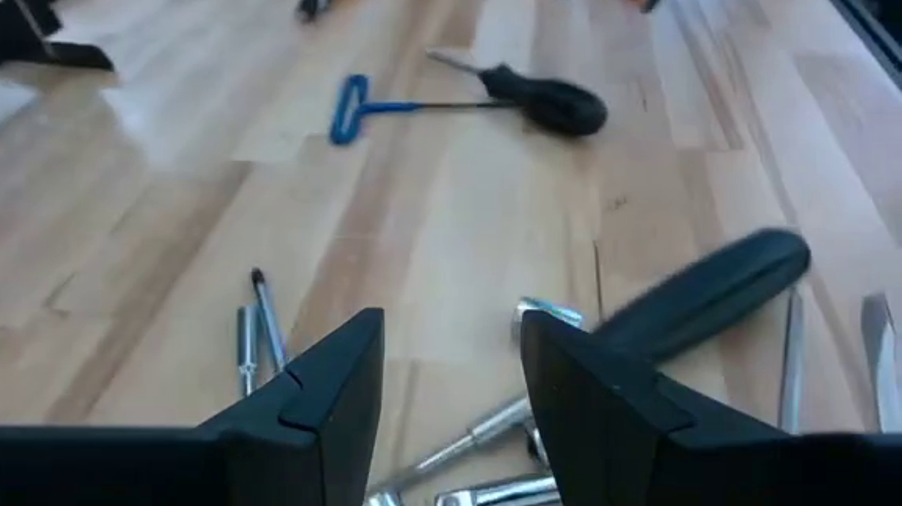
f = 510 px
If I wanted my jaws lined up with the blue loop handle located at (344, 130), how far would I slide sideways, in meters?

Left by 0.051 m

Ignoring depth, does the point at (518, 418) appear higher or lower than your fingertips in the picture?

Lower

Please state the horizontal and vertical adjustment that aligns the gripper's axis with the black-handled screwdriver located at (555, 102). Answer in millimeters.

Right by 77 mm / up by 33 mm

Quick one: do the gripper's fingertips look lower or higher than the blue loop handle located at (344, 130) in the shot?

Lower

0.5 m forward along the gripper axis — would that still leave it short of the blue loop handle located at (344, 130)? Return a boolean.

False

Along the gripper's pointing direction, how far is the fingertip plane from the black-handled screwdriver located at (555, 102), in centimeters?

Around 21.2 cm

